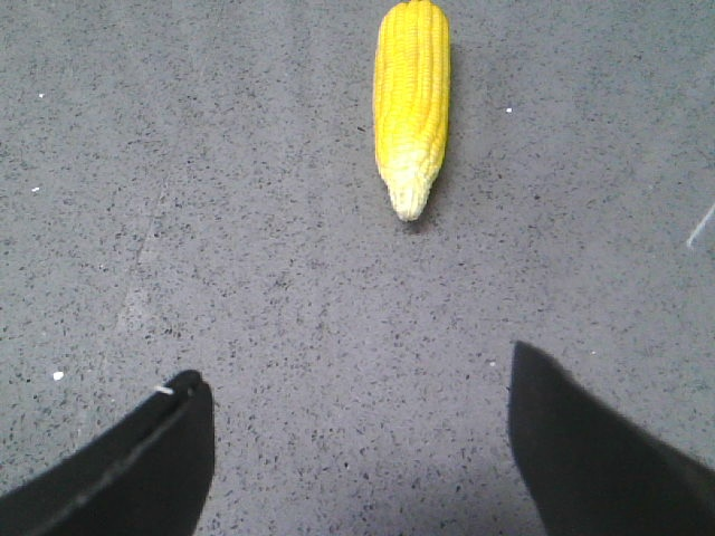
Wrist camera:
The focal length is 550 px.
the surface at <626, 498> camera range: 0.072 meters
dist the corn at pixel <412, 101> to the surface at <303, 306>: 0.140 meters
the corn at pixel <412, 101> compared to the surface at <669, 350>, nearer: the surface at <669, 350>
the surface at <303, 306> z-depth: 0.302 meters
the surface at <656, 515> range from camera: 0.065 meters
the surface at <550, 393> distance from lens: 0.097 meters
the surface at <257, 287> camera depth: 0.308 meters
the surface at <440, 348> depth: 0.288 meters
